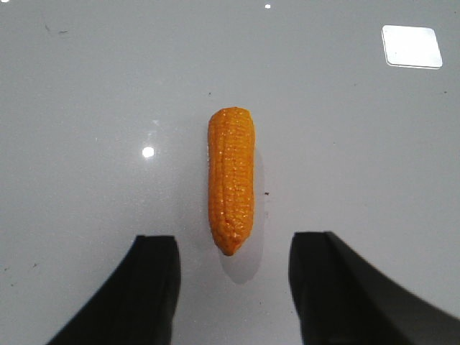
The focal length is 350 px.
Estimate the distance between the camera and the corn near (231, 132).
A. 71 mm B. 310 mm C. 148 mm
B.
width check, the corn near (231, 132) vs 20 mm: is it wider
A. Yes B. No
A.
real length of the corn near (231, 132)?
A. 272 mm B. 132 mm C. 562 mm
B.
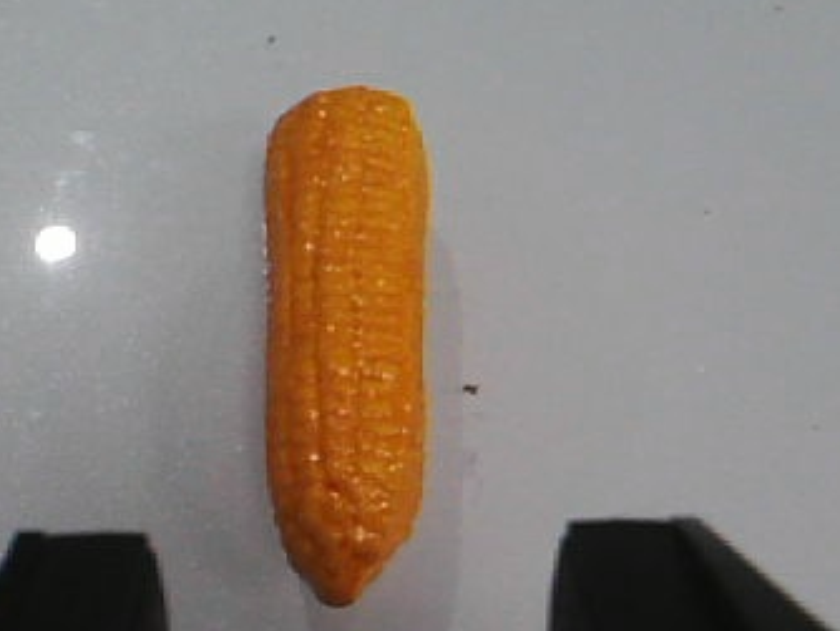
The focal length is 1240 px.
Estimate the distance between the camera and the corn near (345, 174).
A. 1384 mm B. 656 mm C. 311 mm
C.
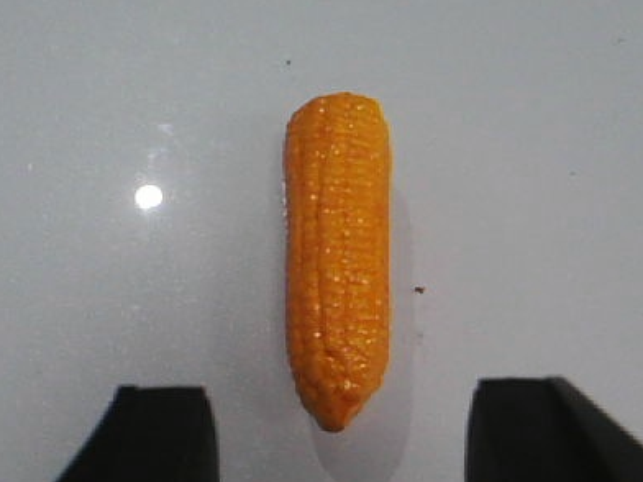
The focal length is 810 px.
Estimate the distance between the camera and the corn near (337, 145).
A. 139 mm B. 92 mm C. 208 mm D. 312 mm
D.
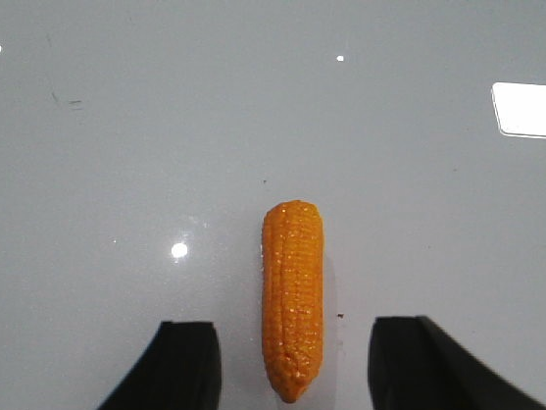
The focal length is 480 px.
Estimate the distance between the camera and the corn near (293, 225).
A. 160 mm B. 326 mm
B.
